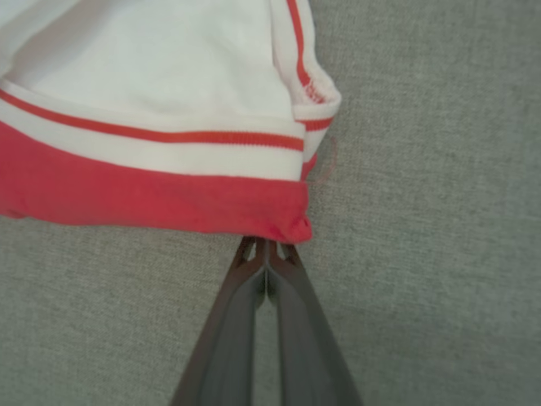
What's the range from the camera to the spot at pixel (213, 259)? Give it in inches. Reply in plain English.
From where the picture was taken, the spot at pixel (213, 259) is about 4.3 inches away.
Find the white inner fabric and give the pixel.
(149, 67)
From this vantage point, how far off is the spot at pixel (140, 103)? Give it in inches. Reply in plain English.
From where the picture was taken, the spot at pixel (140, 103) is about 3.8 inches away.
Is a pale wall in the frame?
no
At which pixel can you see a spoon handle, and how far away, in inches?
I don't see the spoon handle anywhere in the frame.
